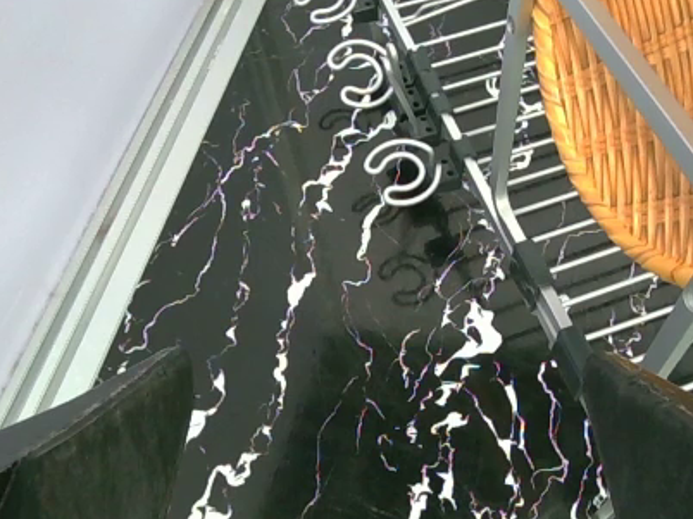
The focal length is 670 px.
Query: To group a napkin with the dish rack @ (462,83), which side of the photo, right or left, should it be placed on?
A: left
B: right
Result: B
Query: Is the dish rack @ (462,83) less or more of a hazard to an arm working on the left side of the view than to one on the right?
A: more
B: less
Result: B
